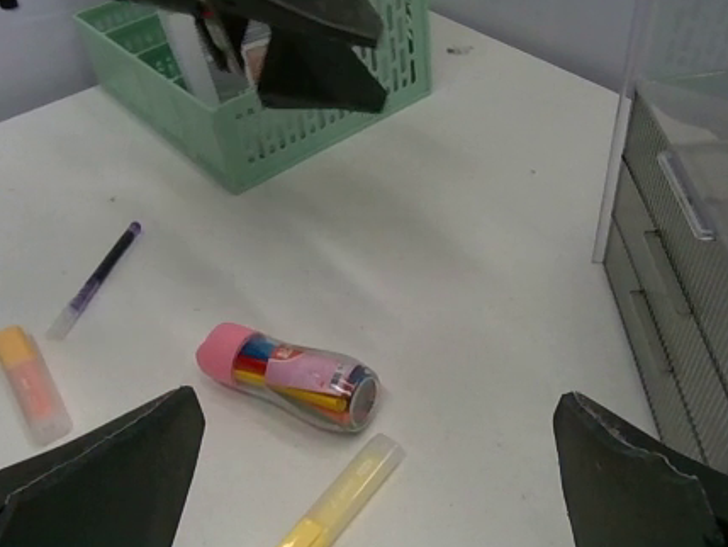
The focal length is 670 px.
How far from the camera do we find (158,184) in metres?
0.69

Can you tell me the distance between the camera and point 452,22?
0.89 metres

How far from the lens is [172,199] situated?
0.66 meters

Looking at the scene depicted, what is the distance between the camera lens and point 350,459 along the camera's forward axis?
42.4 centimetres

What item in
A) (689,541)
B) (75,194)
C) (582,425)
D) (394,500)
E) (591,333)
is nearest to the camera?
(689,541)

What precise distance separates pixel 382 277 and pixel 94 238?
28.0 centimetres

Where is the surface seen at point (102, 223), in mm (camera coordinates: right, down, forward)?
(-246, -46, 648)

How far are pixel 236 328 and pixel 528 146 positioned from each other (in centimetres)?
35.5

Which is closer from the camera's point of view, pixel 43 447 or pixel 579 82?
pixel 43 447

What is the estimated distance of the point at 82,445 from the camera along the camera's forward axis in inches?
4.26

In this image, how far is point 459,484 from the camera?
400mm

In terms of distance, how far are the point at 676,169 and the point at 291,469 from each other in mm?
290

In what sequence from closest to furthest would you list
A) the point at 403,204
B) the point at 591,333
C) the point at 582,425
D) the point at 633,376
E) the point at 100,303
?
the point at 582,425 → the point at 633,376 → the point at 591,333 → the point at 100,303 → the point at 403,204

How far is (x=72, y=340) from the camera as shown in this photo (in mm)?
535

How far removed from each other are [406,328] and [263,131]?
257 mm

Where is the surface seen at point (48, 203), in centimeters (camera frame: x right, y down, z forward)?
(-31.2, -6.8, 68.5)

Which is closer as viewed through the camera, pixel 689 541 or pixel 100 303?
pixel 689 541

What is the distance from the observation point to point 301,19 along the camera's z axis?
0.33 m

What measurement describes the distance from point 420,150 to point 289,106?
0.29 m

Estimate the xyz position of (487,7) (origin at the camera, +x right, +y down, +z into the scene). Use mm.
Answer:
(154, -327, 843)

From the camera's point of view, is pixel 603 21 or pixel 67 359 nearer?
pixel 67 359

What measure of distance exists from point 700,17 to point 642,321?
176 mm

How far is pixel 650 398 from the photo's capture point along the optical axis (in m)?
0.42
